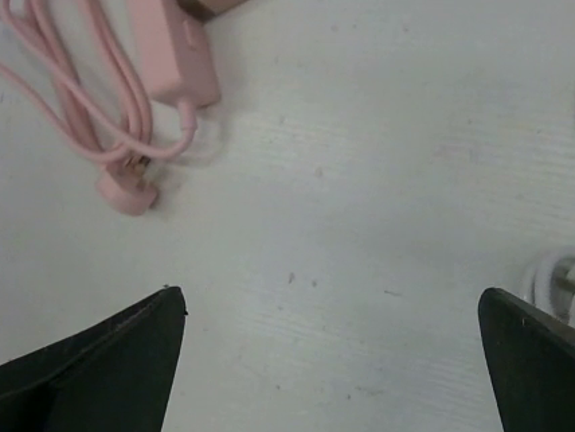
- viewer distance to point (96, 39): 38.2 centimeters.
- estimated 3D distance, point (55, 409) to point (570, 267): 22.3 centimeters.
- distance camera to point (345, 156): 30.5 centimeters.
- foreground pick, point (512, 333) vs point (495, 199): Point (512, 333).
- camera range to point (55, 409): 8.4 centimeters.
